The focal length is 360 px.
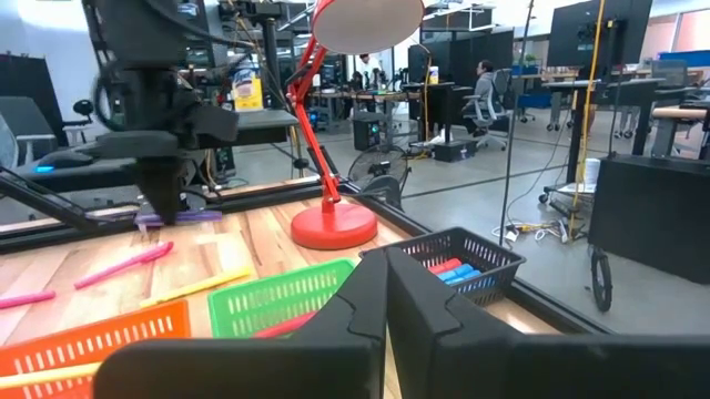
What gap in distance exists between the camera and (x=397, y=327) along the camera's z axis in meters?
0.087

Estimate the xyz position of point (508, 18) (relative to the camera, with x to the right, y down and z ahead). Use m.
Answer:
(1.836, -2.169, 4.219)

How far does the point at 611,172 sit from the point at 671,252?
19.42 inches

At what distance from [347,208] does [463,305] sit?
0.590m

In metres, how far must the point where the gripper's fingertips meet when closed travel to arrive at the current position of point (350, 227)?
0.472

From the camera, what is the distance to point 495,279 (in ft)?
1.276

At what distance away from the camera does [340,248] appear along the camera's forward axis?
56.8 cm

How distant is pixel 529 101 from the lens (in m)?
5.461

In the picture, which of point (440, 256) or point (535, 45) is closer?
point (440, 256)

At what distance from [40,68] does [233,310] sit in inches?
183.87

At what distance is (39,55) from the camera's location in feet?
12.175

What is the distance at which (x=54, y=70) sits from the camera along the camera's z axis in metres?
3.801

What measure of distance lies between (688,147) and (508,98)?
228.7 centimetres

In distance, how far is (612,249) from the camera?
2.050 metres

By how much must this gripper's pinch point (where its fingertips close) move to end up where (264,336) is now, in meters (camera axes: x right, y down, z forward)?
(-0.101, 0.118, 0.256)

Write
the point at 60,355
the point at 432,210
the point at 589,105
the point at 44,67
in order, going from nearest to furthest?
the point at 60,355, the point at 589,105, the point at 432,210, the point at 44,67

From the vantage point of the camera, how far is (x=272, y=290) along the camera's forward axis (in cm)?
37.9

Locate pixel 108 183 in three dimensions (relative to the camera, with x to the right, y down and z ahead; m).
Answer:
(-0.673, -0.050, 0.980)

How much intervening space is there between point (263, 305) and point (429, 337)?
13.39 inches

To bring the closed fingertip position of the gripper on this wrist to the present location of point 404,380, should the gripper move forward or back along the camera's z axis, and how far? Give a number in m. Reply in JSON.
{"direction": "back", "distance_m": 0.026}

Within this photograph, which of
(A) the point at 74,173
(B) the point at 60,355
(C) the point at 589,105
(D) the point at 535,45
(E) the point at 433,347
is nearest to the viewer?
(E) the point at 433,347

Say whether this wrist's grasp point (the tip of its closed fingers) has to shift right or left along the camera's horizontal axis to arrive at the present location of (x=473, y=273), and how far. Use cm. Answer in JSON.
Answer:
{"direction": "right", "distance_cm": 13.5}

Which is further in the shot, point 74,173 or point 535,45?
point 535,45

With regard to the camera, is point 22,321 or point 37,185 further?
point 37,185

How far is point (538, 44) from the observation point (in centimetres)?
447.3

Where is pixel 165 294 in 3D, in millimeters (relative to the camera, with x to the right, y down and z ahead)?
(-244, 121, 467)

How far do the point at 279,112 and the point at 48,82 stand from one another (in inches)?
151.22
